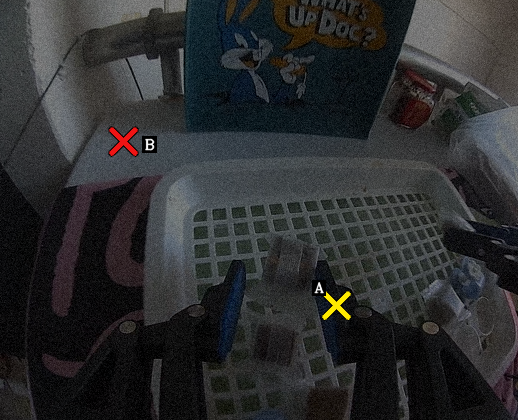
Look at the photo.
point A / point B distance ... 29.0 cm
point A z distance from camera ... 8.0 cm
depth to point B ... 25.1 cm
